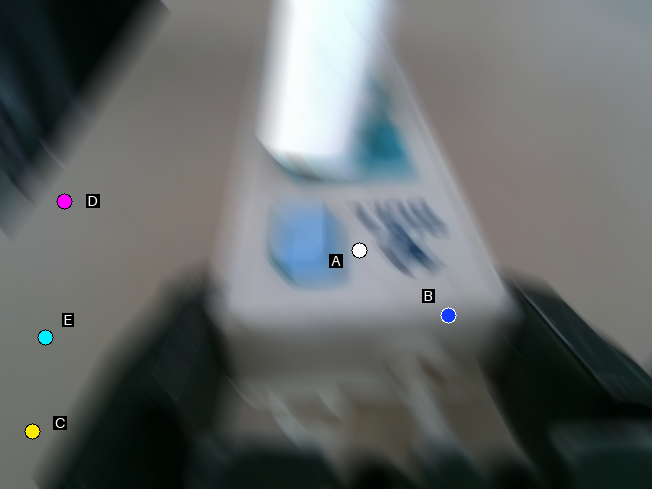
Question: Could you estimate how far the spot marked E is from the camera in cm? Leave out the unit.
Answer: 10.6

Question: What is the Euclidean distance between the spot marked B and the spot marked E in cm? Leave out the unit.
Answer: 10.2

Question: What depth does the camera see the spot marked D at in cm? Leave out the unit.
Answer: 14.7

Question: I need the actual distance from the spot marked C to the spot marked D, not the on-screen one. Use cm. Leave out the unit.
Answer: 8.7

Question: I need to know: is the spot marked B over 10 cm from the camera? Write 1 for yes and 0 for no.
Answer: 0

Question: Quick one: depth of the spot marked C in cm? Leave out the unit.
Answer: 8.9

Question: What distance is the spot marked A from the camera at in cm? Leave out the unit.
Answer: 8.1

